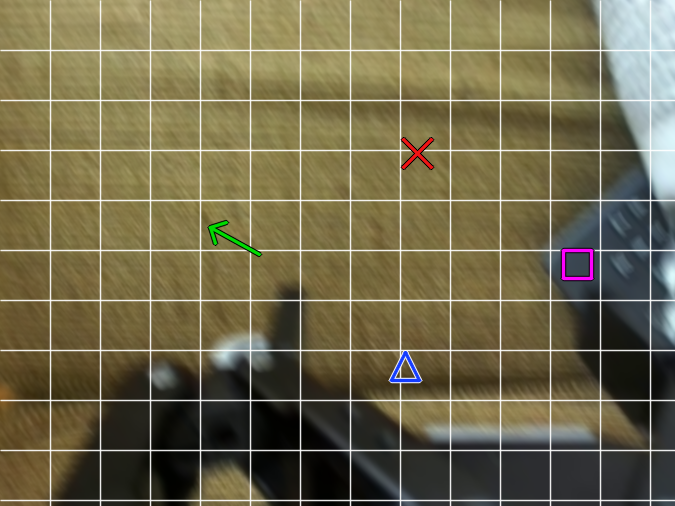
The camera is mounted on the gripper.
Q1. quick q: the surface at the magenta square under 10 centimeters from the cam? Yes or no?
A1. No

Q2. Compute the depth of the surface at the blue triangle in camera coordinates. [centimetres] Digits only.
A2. 23.7

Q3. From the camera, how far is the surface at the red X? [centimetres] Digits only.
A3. 22.5

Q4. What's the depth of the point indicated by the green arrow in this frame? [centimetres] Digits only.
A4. 22.3

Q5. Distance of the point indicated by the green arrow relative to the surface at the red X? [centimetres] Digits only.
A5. 8.9

